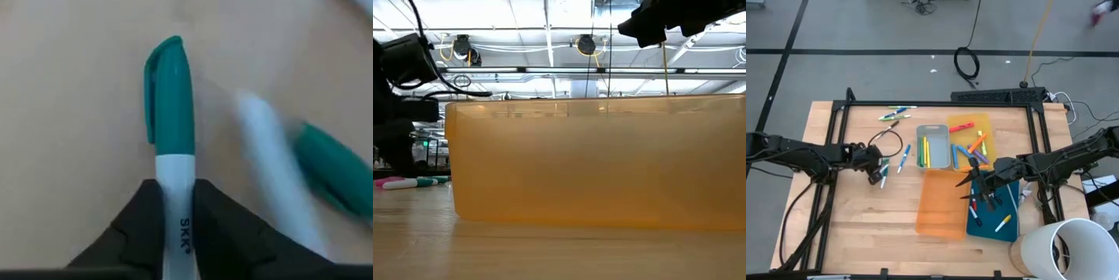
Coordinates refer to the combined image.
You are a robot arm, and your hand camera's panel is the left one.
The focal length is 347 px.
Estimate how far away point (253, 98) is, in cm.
10.5
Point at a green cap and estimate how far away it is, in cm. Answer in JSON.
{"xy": [169, 86], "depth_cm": 10.1}
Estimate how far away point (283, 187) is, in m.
0.10
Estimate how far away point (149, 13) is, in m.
0.11
